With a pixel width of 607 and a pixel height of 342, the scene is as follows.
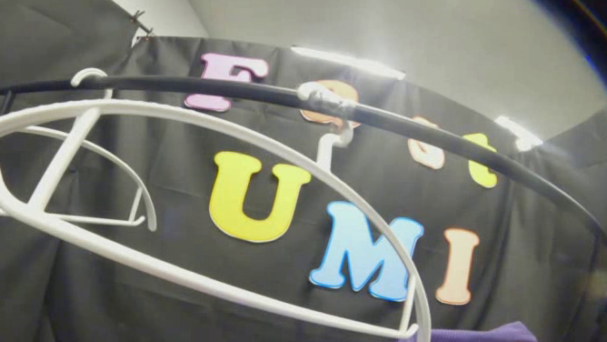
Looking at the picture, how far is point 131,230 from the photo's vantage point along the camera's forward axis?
2.663 feet

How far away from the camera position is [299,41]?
2.720 meters

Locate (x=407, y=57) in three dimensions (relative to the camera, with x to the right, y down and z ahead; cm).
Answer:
(113.4, -126.9, 254.1)

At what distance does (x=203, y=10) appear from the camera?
2.251m

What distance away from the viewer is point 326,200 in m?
1.013

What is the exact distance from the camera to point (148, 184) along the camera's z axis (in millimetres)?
901

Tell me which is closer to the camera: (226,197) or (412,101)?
(226,197)

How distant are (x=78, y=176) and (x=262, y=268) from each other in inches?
29.59

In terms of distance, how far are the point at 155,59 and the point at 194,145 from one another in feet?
1.811

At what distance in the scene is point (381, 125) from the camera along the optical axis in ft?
0.793

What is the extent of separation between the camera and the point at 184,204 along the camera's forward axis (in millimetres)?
913

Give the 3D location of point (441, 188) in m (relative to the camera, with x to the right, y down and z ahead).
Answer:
(0.575, 0.048, 1.092)

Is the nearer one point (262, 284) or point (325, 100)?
point (325, 100)

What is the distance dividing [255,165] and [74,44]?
914 mm

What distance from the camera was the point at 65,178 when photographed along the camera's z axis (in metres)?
0.745

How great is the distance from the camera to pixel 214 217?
0.923 metres

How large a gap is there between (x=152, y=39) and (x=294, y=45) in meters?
1.911

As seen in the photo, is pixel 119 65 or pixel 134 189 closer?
pixel 134 189

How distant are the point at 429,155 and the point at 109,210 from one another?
124.9 cm

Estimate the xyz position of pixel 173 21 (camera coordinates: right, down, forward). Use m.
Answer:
(-0.834, -1.370, 1.819)

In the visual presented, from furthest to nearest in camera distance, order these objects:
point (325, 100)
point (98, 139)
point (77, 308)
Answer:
1. point (98, 139)
2. point (77, 308)
3. point (325, 100)

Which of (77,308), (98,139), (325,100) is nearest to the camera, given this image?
(325,100)

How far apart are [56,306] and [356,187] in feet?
3.894
